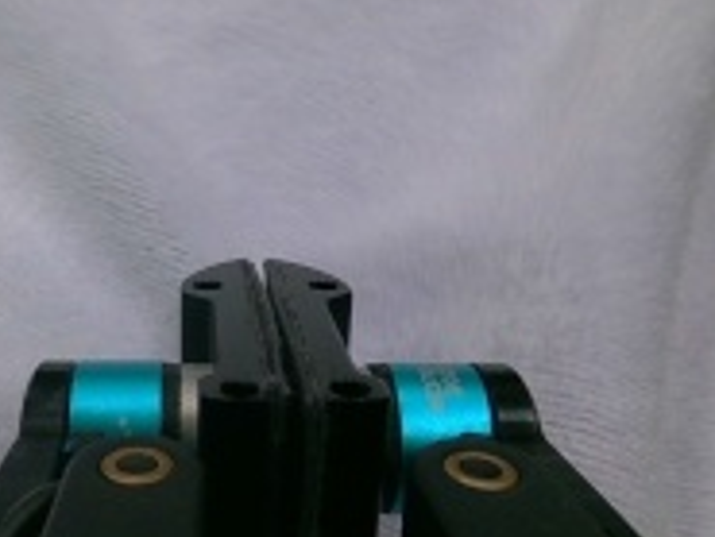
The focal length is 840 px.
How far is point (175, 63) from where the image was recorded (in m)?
0.16

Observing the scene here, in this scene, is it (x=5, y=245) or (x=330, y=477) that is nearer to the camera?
(x=330, y=477)

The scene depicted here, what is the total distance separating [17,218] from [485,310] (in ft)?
0.26

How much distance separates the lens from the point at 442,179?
0.15 m

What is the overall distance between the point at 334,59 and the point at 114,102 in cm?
4.3

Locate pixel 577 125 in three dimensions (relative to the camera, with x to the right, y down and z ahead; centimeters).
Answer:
(3.9, -2.6, 16.6)

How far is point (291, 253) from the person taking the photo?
0.14 meters

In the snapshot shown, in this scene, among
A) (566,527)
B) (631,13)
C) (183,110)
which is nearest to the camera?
(566,527)

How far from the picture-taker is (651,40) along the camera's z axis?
18.1 centimetres

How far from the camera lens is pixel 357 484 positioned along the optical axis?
3.13 inches

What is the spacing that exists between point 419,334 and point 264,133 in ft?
0.17

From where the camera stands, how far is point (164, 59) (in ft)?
0.52

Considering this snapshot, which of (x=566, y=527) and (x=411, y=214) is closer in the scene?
(x=566, y=527)

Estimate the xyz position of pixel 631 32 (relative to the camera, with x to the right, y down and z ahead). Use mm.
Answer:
(52, -46, 181)

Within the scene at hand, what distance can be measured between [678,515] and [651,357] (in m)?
0.03

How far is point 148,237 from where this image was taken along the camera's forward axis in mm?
138

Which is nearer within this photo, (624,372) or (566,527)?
(566,527)

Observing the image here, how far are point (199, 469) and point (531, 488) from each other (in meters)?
0.03

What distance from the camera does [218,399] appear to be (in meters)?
0.08

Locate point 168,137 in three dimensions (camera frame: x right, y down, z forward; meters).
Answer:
(-0.034, -0.024, 0.149)

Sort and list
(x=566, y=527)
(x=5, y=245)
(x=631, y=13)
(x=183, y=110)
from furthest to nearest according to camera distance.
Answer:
(x=631, y=13) → (x=183, y=110) → (x=5, y=245) → (x=566, y=527)

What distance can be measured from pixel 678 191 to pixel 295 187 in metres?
0.07

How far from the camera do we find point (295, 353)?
0.09 m
